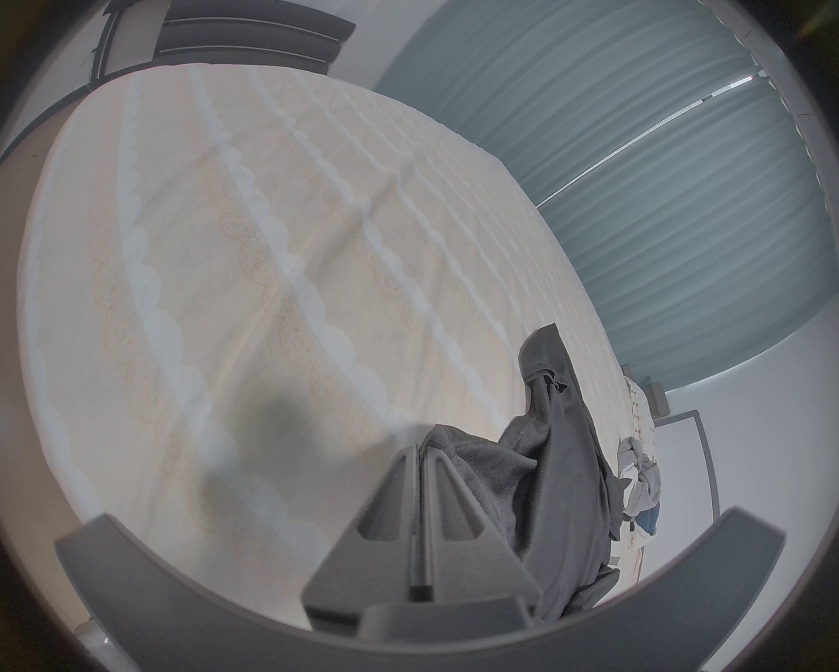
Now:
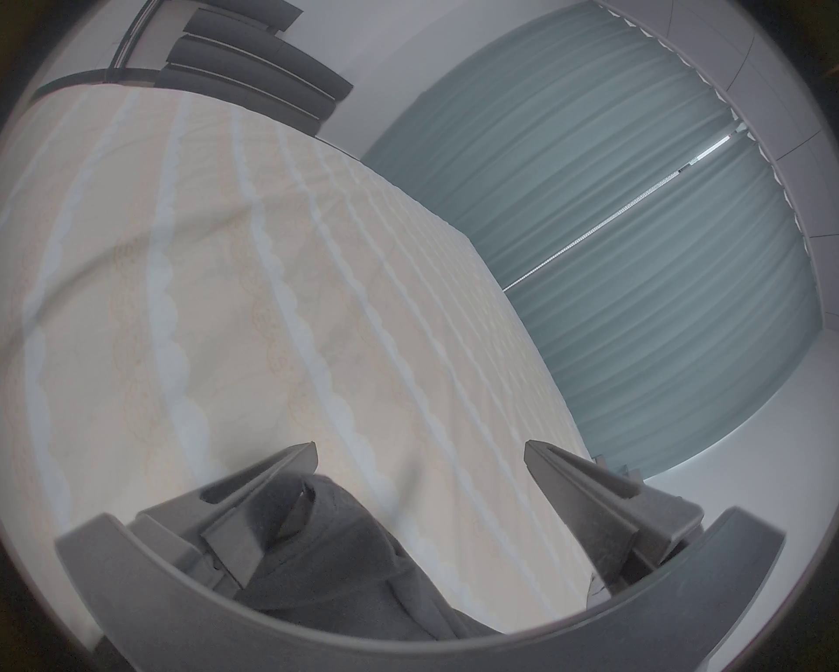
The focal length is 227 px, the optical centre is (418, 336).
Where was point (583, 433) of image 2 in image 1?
[611, 343]
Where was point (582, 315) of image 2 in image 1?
[607, 231]
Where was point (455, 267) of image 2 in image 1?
[501, 190]
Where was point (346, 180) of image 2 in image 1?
[423, 129]
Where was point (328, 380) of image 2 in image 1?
[482, 251]
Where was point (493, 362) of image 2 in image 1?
[539, 259]
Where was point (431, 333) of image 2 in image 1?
[506, 235]
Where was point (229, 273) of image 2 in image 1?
[429, 199]
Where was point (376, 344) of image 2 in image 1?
[489, 238]
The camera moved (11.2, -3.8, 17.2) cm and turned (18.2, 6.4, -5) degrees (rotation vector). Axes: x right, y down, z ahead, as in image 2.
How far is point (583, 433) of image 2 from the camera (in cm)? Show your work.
Same point in image 1: (611, 343)
Lens distortion: too large to triangulate
Estimated depth ≈ 119.5 cm
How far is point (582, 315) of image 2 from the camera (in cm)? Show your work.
Same point in image 1: (607, 231)
Lens distortion: too large to triangulate
Estimated depth ≈ 111.1 cm
